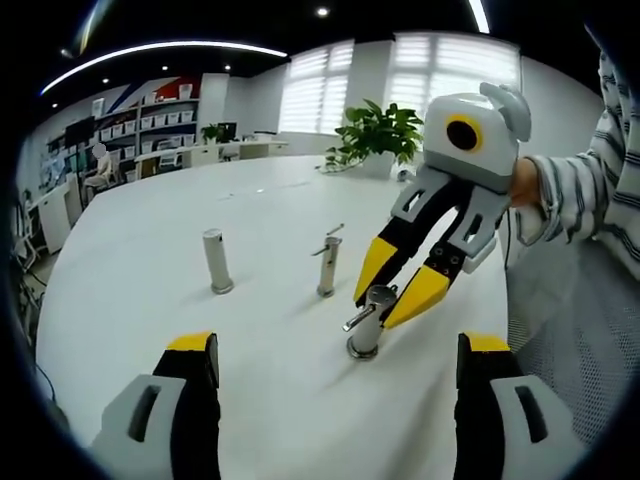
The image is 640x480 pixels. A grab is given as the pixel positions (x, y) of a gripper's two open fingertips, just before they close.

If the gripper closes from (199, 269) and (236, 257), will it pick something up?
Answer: Yes

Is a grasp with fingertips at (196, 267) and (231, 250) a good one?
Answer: Yes

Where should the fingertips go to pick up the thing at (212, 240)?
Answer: [[197, 265], [236, 257]]

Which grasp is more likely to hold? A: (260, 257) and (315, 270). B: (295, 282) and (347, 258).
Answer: B

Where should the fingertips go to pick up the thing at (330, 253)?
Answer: [[303, 259], [353, 279]]

